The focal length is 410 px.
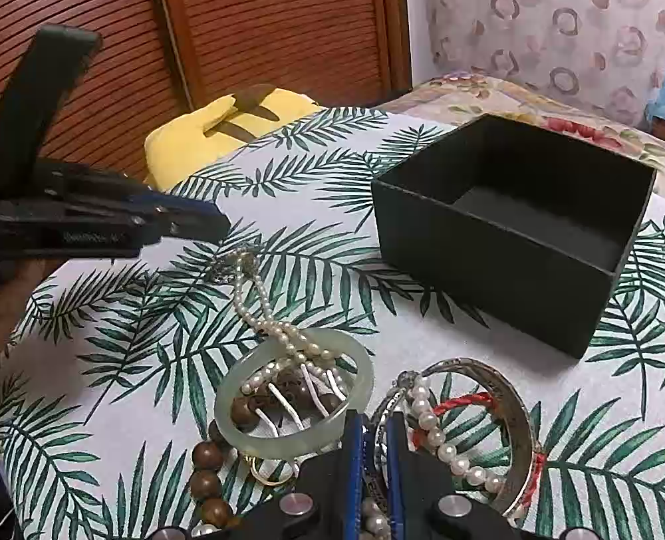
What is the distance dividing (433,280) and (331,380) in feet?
0.281

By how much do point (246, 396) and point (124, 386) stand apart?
90mm

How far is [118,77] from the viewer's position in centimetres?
73.2

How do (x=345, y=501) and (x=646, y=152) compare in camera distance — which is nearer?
(x=345, y=501)

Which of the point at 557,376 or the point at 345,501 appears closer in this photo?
the point at 345,501

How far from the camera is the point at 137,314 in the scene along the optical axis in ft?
0.836

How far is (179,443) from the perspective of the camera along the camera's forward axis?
0.175 metres

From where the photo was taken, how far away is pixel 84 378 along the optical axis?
0.219 metres

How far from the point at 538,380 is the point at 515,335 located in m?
0.029

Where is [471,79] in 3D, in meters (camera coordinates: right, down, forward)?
(0.472, -0.696, 1.290)

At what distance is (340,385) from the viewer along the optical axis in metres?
0.166

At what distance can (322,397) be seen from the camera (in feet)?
0.541

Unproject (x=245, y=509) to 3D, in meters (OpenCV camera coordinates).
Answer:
(-0.039, 0.097, 0.146)

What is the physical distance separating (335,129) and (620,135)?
1.035 m

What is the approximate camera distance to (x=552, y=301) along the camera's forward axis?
0.162m

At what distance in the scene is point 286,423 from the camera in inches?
6.72

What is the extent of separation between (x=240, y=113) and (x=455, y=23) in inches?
70.23

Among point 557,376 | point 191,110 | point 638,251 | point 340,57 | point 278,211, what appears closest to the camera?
point 557,376

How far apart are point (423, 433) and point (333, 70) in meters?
1.197

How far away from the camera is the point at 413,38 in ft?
6.692

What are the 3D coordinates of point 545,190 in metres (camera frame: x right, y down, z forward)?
(0.146, -0.059, 0.254)

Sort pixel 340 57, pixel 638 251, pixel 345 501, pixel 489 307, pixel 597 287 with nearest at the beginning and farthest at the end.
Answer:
pixel 345 501
pixel 597 287
pixel 489 307
pixel 638 251
pixel 340 57

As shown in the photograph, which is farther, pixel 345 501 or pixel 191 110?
pixel 191 110
